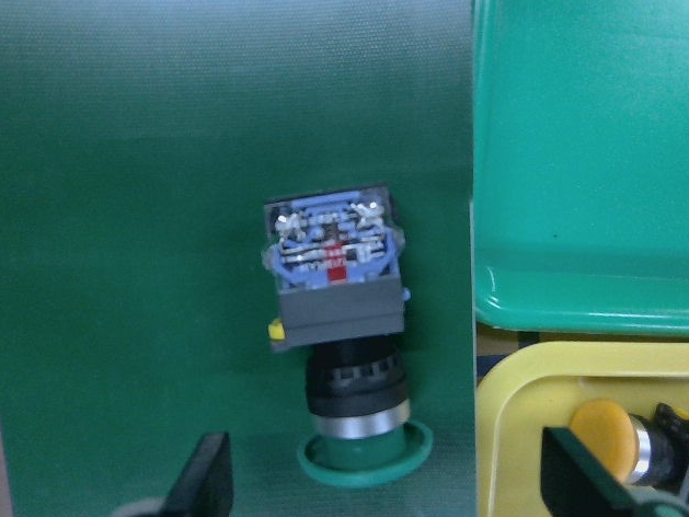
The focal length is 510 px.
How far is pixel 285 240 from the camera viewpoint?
134 millimetres

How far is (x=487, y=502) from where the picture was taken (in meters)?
0.21

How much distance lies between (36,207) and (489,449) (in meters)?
0.19

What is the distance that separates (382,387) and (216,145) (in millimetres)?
84

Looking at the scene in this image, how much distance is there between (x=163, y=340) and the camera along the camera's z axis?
6.14 inches

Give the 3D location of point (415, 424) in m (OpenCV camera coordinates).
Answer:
(0.022, 0.052, 0.160)

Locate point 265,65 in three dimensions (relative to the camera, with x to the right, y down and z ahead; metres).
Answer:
(-0.023, -0.056, 0.148)

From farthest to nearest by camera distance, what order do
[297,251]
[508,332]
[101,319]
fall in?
[508,332], [101,319], [297,251]

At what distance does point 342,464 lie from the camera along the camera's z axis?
142 millimetres

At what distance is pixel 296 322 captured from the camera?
133mm

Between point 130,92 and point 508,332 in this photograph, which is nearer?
point 130,92

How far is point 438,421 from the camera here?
0.16 metres

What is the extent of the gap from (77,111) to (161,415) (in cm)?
9.4

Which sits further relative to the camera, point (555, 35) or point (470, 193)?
point (555, 35)

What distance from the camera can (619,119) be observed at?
0.22 meters

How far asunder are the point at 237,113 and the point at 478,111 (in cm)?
9.6

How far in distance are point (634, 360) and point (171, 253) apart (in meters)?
0.18

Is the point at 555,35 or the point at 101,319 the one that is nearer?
the point at 101,319

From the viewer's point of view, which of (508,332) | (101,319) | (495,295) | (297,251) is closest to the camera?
(297,251)

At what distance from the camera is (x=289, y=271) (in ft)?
0.43

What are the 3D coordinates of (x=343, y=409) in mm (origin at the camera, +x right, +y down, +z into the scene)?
(0, 40, 135)

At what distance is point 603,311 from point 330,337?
0.13m

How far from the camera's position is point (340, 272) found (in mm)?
133
